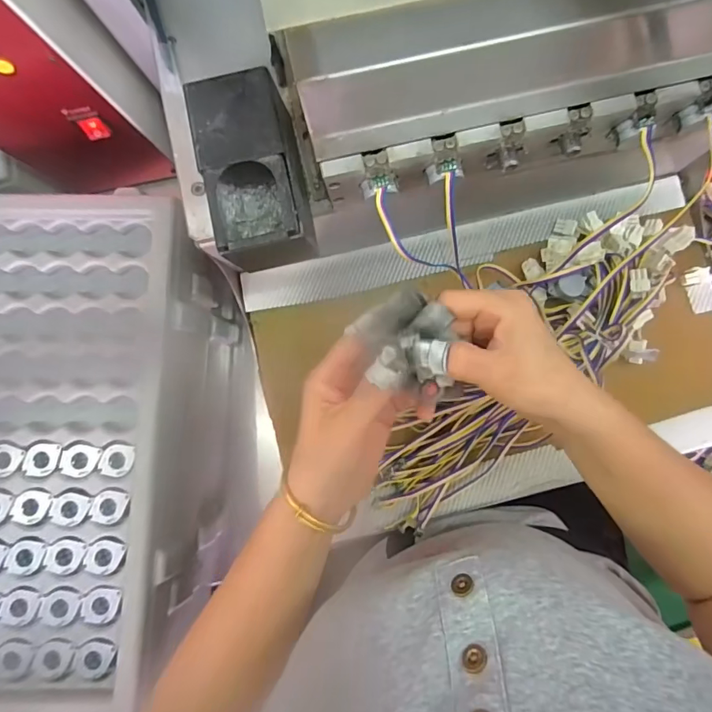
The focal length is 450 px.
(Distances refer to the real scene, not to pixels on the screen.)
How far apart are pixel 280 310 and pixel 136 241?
0.137m

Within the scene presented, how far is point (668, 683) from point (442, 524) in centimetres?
23.3

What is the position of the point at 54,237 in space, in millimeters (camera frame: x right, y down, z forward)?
(-256, -105, 411)

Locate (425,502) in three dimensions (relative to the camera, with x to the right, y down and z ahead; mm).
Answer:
(64, 127, 412)

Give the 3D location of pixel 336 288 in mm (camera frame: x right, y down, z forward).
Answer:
(-17, -70, 449)

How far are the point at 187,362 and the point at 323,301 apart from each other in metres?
0.134

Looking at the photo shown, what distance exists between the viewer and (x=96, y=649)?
382 mm

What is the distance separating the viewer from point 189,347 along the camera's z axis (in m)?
0.414

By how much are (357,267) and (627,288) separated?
246mm

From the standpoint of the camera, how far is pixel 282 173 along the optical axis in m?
0.275

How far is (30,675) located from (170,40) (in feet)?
1.612

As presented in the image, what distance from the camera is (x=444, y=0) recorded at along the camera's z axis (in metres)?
0.250

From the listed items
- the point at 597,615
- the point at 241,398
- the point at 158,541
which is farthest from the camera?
the point at 241,398

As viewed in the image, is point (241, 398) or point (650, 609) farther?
point (241, 398)

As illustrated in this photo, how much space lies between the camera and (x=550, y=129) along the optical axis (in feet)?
0.886

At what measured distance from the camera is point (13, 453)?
0.394 m

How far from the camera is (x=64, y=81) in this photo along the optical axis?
347 millimetres

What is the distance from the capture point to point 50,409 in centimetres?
39.6

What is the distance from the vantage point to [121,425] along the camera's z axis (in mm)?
393

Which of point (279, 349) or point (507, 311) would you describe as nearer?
point (507, 311)

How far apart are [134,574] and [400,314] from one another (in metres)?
0.284

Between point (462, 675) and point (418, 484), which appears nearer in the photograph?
point (462, 675)

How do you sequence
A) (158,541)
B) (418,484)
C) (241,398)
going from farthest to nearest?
(241,398)
(418,484)
(158,541)
